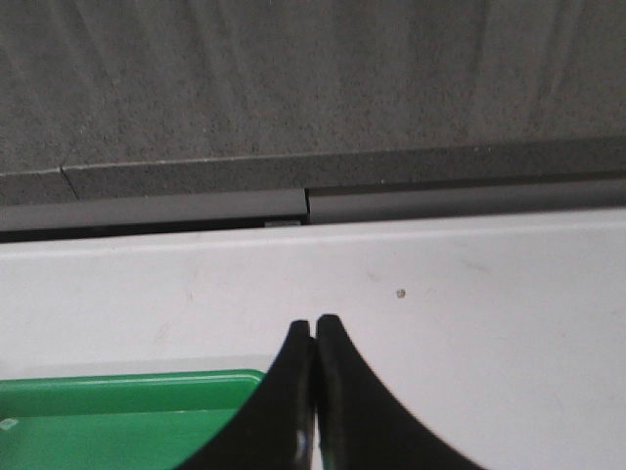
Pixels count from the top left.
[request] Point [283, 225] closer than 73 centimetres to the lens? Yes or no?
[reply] yes
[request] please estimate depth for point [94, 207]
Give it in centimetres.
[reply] 51.7 centimetres
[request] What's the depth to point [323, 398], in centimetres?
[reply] 8.8 centimetres
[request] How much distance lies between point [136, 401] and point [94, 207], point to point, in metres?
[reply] 0.229 metres
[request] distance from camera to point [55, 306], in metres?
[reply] 0.469 metres
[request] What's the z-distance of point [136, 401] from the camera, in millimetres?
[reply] 380 millimetres
